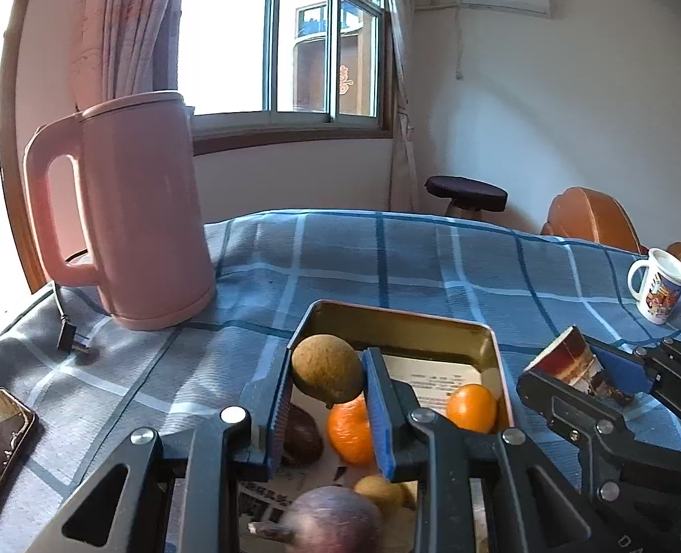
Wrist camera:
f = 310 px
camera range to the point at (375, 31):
176 cm.
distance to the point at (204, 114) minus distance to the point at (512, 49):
-64 cm.
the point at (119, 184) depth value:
21 cm.
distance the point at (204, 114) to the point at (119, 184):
103 cm.
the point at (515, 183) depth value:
214 cm.
